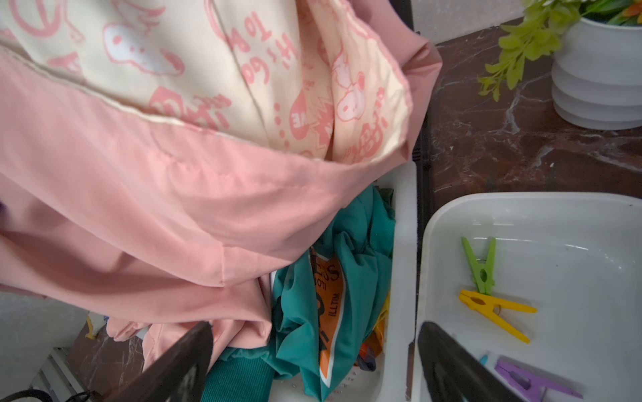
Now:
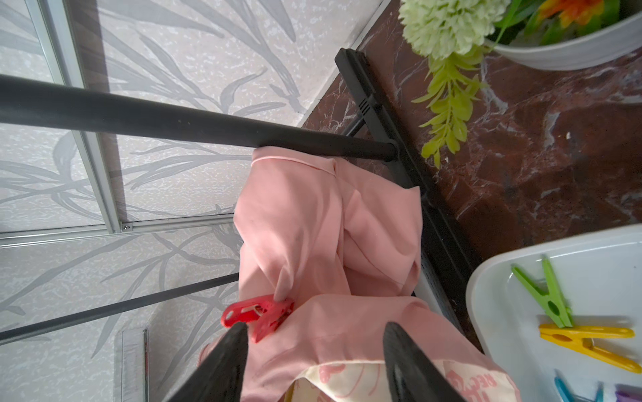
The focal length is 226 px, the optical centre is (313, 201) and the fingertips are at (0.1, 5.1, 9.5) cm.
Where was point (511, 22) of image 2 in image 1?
[600, 7]
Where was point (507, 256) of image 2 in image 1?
[470, 197]
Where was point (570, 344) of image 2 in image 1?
[482, 308]
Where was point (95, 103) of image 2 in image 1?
out of view
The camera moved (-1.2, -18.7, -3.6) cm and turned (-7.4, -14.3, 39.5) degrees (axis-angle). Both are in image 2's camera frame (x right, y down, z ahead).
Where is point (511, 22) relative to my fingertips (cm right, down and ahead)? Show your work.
Match in image 1: (600, 7)
Lens distortion: small
Corrected for the turn = (600, 7) rotated by (7.4, 14.3, -39.5) degrees = (534, -425)
Parallax in y = -425 - 22 = -447 px
Pixels from centre = -425 - 201 = -626 px
Depth = (focal length * move down - pixels from centre * move ahead) / parallax = (226 * (-18.7) - (-626) * (-3.6)) / (-447) = (-4226.2 - 2253.6) / (-447) = -6479.8 / (-447) = 14.5 cm
Right of the camera ~ 12.8 cm
Down from the camera ~ -10.8 cm
From the fingertips = (right, down, depth) - fingertips = (12.8, -10.8, 14.5) - (0.1, 5.1, 9.5) = (12.7, -15.9, 5.0) cm
Between the fingers? no
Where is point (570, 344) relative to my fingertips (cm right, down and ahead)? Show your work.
Match in image 1: (482, 308)
Lens distortion: small
Corrected for the turn = (482, 308) rotated by (7.4, 14.3, -39.5) degrees = (617, 115)
Parallax in y = 115 - 344 = -229 px
Pixels from centre = 115 - 201 = -86 px
Depth = (focal length * move down - pixels from centre * move ahead) / parallax = (226 * (-18.7) - (-86) * (-3.6)) / (-229) = (-4226.2 - 309.6) / (-229) = -4535.8 / (-229) = 19.8 cm
Right of the camera ~ 22.6 cm
Down from the camera ~ 11.7 cm
From the fingertips = (right, down, depth) - fingertips = (22.6, 11.7, 19.8) - (0.1, 5.1, 9.5) = (22.5, 6.6, 10.3) cm
Between the fingers? no
